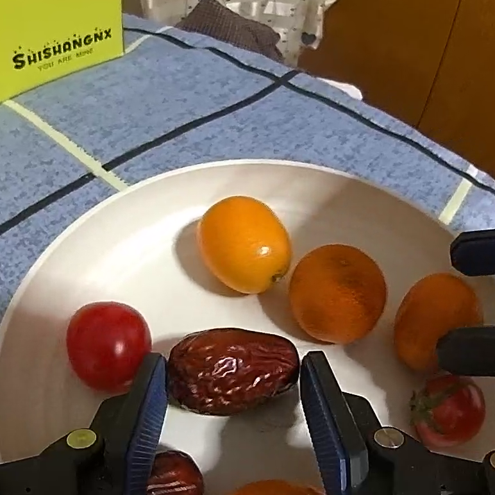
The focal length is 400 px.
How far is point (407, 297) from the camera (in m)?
0.134
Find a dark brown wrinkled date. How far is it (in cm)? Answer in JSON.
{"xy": [218, 369], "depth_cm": 10.6}
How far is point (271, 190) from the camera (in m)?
0.176
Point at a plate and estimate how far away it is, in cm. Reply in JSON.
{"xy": [129, 251], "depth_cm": 15.5}
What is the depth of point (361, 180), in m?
0.170
